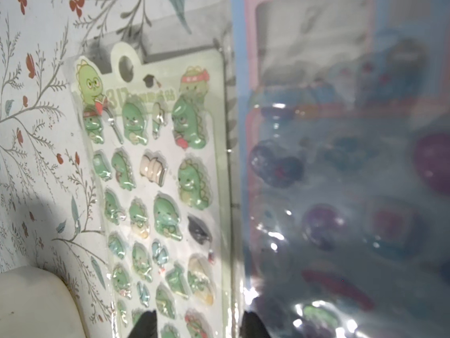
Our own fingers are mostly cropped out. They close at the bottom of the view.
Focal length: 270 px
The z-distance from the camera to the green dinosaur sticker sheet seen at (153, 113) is 11.3 cm.
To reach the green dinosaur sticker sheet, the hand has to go left.
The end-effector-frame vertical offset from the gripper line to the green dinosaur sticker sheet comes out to 5.9 cm up.
